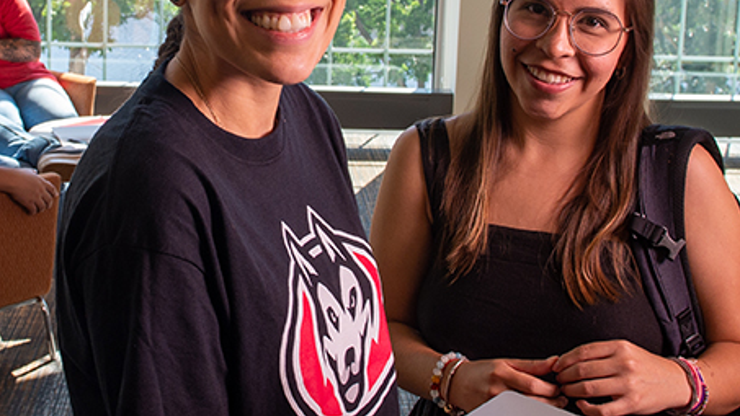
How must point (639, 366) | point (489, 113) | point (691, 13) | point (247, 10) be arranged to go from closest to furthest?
point (247, 10), point (639, 366), point (489, 113), point (691, 13)

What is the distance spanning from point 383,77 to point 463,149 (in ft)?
19.0

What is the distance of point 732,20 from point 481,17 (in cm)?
216

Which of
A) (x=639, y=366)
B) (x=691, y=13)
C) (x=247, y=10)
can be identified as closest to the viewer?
(x=247, y=10)

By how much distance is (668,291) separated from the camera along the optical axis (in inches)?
58.5

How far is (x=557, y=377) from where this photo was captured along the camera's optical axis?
138cm

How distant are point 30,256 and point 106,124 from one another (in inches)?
103

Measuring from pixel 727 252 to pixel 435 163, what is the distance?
49 cm

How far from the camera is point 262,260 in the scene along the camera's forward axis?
3.31 feet

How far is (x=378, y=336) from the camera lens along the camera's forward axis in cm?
123

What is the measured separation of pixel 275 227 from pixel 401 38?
6366 mm

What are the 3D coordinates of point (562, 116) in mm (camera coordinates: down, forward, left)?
(-150, 1594, -315)

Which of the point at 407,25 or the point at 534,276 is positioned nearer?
the point at 534,276

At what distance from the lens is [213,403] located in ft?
3.12

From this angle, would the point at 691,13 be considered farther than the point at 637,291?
Yes

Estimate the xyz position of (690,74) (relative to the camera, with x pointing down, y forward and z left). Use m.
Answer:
(-1.02, 7.27, -2.43)

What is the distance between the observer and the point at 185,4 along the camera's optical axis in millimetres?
1076

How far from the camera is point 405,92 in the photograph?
23.0 feet

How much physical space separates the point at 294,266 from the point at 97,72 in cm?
671

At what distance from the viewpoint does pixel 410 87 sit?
7349mm

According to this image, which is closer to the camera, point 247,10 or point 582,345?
point 247,10

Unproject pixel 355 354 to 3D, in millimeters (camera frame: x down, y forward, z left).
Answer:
(169, 1162, 16)

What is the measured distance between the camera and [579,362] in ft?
4.48
